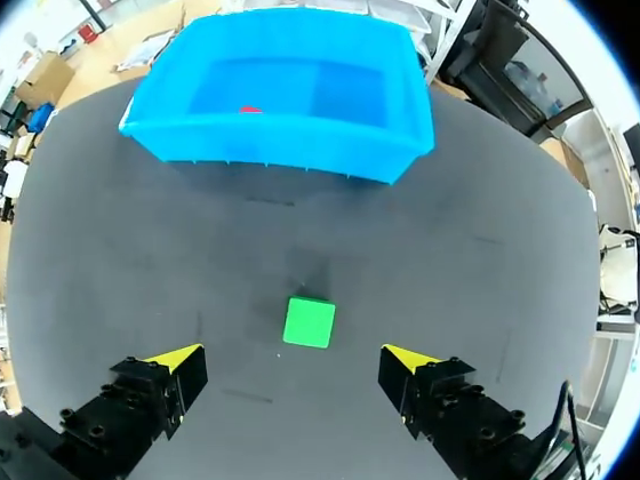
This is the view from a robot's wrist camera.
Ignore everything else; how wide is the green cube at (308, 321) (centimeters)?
3.0 cm wide.

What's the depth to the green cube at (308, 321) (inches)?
Depth: 5.9 in.

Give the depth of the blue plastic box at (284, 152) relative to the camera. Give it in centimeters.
Depth: 16.4 cm.

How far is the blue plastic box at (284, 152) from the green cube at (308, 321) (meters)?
Just about 0.120 m.

